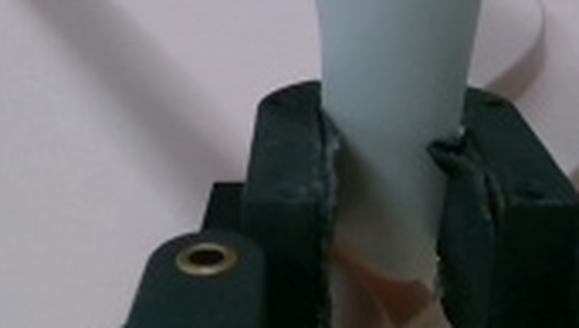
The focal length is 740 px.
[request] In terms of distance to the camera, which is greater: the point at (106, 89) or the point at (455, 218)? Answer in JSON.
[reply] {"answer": "point at (106, 89)"}
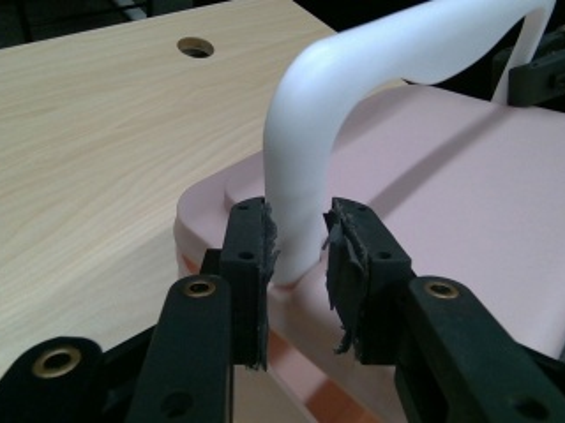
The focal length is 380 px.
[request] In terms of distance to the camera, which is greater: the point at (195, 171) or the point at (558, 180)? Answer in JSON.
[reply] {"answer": "point at (195, 171)"}
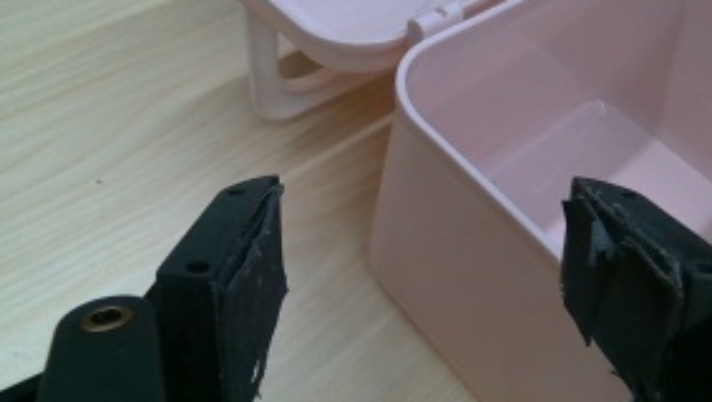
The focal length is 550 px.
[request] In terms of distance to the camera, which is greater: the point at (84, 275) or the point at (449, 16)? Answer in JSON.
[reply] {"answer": "point at (84, 275)"}
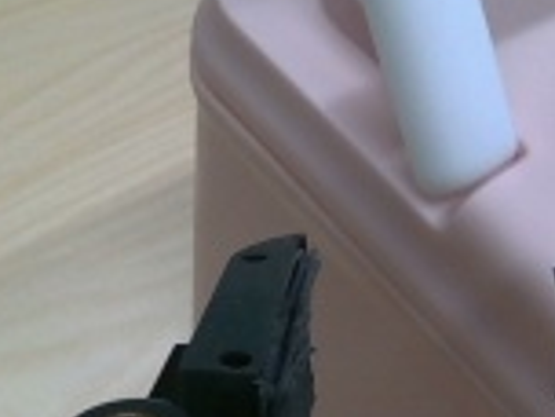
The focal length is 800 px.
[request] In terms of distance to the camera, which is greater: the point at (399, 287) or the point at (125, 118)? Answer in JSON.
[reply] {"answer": "point at (125, 118)"}
